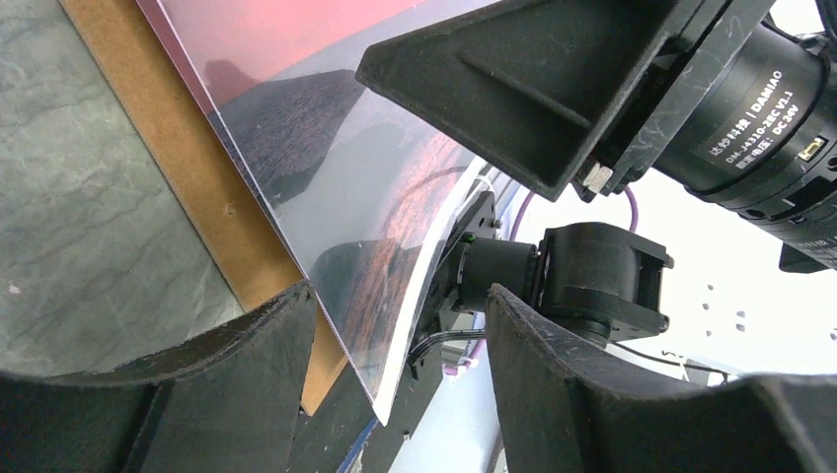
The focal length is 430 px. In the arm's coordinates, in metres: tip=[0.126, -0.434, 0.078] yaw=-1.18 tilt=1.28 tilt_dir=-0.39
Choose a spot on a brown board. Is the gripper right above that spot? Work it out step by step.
Brown board: pixel (236, 232)
Going straight down, the gripper lands at: (264, 272)
Offset right in the image ≈ -0.013 m
Offset up in the image ≈ 0.017 m
Image right, in the arm's axes = (cos(yaw), sin(yaw)) = (cos(-1.18), sin(-1.18)) = (0.381, -0.925)
Image up, in the arm's axes = (-sin(yaw), cos(yaw)) = (0.925, 0.381)
Move = offset right × image right + offset up × image up = -0.013 × (0.381, -0.925) + 0.017 × (0.925, 0.381) = (0.011, 0.019) m
Target = tip + move = (0.126, -0.434) + (0.011, 0.019) = (0.137, -0.415) m
Distance to move = √(0.011² + 0.019²) = 0.022 m
Lined up (within 0.02 m)? 0.022 ≥ 0.02, so no
